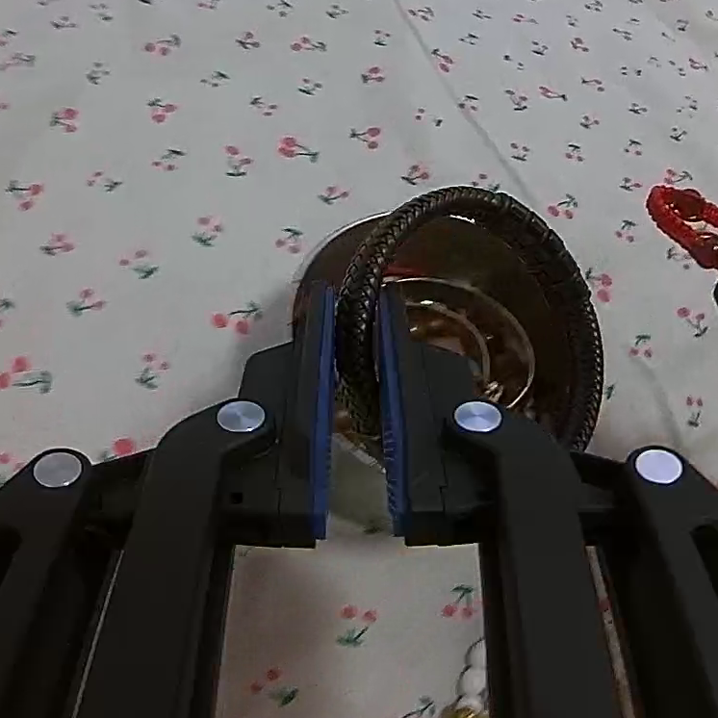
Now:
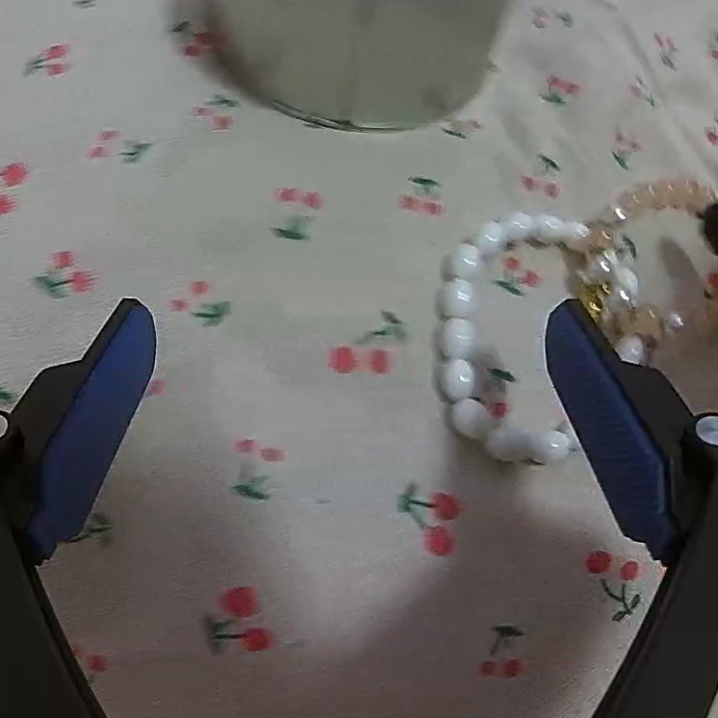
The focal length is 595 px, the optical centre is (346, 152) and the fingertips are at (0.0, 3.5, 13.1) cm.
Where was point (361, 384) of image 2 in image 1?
out of view
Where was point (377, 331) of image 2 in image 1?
[414, 711]
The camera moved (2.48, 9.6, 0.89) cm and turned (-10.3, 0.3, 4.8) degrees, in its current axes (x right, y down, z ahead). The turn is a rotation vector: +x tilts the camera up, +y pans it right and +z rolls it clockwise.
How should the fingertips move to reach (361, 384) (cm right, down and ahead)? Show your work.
In image 1: out of view, so can't triangulate
Estimated depth ≈ 12.5 cm
Right of the camera ≈ 0.3 cm
Down from the camera ≈ 5.2 cm
From the fingertips = (right, down, depth) - fingertips = (0.3, 5.2, 12.5) - (0.0, 3.5, 13.1) = (0.3, 1.7, -0.6) cm
If I closed now, would that point be between the fingertips? maybe
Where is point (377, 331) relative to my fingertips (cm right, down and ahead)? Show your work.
In image 1: (414, 711)
Lens distortion: too large to triangulate
Estimated depth ≈ 13.3 cm
Right of the camera = (x - centre x) · depth / focal length = (377 - 346) · 13.3 / 595 = 0.7 cm
Down from the camera = (y - centre y) · depth / focal length = (331 - 152) · 13.3 / 595 = 4.0 cm
From the fingertips = (right, down, depth) - fingertips = (0.7, 4.0, 13.3) - (0.0, 3.5, 13.1) = (0.7, 0.5, 0.2) cm
If I closed now, would that point be between the fingertips? yes
